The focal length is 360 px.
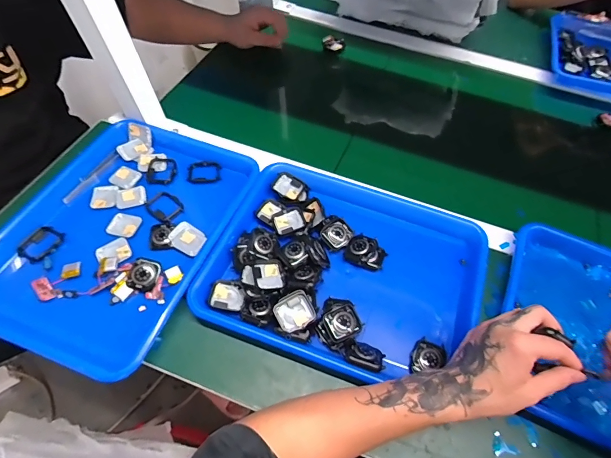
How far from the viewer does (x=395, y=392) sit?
32.9 cm

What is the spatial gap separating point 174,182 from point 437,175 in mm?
487

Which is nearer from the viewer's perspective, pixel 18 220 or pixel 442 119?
pixel 18 220

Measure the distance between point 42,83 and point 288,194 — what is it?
53.2 centimetres

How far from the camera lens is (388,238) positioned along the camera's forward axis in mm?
490

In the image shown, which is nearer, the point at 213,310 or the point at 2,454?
the point at 213,310

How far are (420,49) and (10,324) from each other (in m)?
0.84

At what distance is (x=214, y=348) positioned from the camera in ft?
1.41

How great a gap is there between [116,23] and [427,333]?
54.5 cm

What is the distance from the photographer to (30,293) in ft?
1.47

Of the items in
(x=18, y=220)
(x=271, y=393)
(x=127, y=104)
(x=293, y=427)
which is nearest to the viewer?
(x=293, y=427)

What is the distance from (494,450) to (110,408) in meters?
1.05

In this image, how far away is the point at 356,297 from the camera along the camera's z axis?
0.44 meters

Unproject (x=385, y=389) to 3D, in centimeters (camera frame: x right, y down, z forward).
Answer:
(7.7, 15.4, 33.8)

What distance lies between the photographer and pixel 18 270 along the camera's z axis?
46.4 cm

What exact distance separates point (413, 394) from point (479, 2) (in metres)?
0.69

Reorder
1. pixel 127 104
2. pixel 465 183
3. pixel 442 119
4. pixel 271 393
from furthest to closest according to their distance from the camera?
pixel 442 119, pixel 465 183, pixel 127 104, pixel 271 393

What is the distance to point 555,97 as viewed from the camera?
0.67 metres

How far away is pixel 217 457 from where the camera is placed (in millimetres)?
304

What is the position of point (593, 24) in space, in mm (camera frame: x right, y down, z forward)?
(639, -454, 743)

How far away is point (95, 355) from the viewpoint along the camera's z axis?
0.40m

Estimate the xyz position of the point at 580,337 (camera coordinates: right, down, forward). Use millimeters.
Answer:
(344, 136, 420)

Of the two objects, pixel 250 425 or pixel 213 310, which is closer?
pixel 250 425
